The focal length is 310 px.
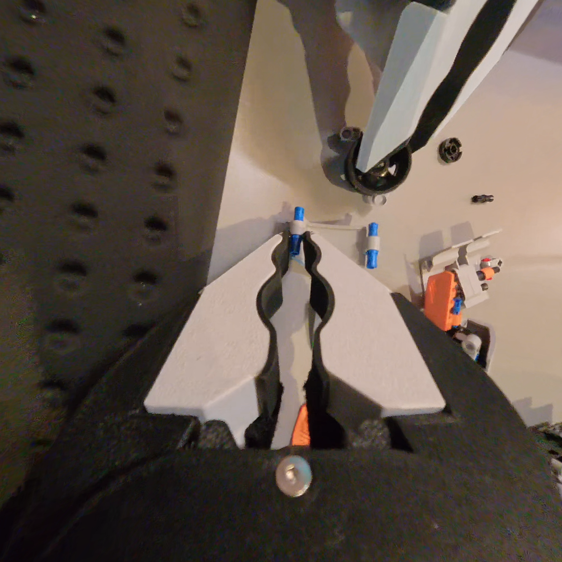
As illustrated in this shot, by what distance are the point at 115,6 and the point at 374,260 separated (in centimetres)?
14.8

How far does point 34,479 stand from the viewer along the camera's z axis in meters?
0.12

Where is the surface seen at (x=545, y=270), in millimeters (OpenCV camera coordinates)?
(222, -9, 243)

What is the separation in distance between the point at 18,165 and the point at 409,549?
0.477 ft

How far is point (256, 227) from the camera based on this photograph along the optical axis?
157mm

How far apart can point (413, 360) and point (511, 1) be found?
0.14m

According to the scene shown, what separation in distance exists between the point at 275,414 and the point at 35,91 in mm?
174

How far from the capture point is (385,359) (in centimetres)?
7.4

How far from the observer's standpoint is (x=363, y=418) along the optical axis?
2.69 inches

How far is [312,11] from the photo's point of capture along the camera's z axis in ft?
0.51

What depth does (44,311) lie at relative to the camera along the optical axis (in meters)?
0.12

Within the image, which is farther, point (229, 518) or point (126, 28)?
point (126, 28)

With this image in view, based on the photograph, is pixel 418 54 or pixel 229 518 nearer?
pixel 229 518

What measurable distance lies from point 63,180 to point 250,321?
0.286 ft

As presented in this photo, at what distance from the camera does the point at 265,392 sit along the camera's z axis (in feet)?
0.24

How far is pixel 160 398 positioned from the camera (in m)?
0.07

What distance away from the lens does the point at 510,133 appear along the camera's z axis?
0.21 metres

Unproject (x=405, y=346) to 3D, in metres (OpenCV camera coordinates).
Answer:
(0.032, 0.016, 0.077)

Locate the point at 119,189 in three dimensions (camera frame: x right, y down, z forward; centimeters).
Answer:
(-6.0, -3.5, 11.7)

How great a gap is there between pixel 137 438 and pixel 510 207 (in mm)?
272

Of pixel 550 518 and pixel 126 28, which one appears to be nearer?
pixel 550 518
